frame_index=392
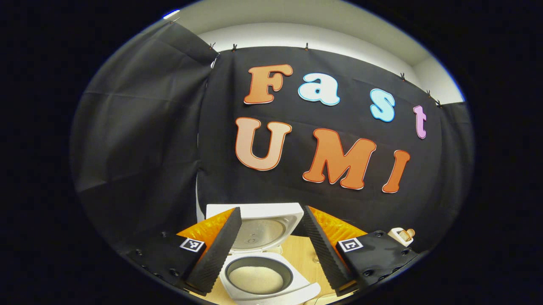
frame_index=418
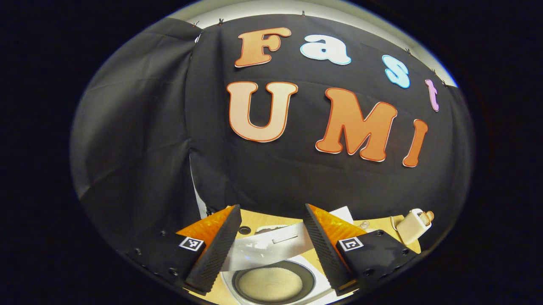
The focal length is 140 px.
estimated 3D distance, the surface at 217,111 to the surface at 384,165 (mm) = 897
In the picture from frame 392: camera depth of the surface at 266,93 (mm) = 695
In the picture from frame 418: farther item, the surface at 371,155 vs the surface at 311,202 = surface at 311,202
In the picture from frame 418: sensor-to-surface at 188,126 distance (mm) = 644
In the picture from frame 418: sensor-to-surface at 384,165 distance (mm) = 489
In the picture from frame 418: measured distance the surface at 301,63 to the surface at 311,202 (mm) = 750
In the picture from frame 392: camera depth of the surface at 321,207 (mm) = 669
